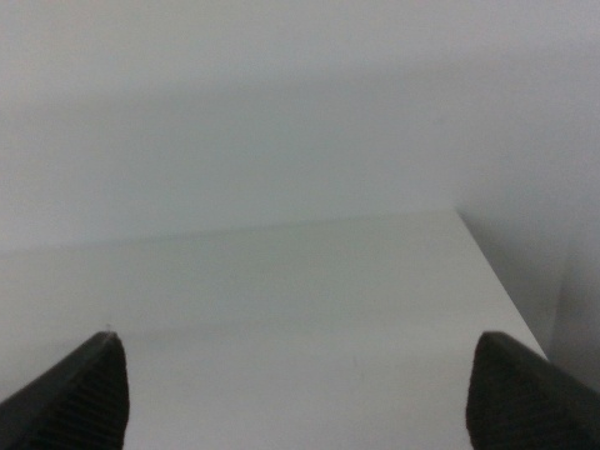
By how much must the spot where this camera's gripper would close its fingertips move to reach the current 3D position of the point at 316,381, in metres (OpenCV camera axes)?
(0.013, 0.095, 0.340)

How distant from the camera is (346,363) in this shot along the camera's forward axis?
475mm

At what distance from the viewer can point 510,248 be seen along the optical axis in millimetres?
714

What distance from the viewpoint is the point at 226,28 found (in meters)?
0.564

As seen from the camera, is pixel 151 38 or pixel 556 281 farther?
pixel 556 281

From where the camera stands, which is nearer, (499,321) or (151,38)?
(499,321)

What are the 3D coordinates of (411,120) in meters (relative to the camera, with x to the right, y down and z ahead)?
(0.121, -0.114, 0.624)

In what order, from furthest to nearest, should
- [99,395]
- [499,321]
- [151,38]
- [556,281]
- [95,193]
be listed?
[556,281], [95,193], [151,38], [499,321], [99,395]

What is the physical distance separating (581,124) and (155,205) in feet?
1.592

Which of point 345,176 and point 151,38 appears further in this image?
point 345,176

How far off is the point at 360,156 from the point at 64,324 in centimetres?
36.0

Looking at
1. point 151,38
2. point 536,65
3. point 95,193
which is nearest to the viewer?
point 151,38

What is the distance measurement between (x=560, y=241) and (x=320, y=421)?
17.17 inches

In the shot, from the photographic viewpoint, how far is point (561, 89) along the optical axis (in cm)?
61.7

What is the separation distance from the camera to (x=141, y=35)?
1.845 ft

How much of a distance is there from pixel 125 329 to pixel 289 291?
16.2 cm

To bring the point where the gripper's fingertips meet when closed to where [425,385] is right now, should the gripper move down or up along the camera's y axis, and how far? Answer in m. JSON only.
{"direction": "down", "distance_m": 0.095}

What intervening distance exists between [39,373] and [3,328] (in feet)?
0.318

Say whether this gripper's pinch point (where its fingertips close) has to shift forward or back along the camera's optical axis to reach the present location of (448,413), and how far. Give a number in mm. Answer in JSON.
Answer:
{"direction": "forward", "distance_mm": 312}

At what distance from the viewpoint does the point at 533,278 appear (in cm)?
73.8

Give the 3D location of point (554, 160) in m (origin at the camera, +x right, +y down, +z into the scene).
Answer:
(0.286, -0.073, 0.658)

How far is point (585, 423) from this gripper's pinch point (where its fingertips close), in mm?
54

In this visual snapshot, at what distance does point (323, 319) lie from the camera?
522 millimetres

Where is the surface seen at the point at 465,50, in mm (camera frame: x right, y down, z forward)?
(169, -178, 590)

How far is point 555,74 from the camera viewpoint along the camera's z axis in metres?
0.608

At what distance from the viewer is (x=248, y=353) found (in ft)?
1.613

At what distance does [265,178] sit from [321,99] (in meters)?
0.110
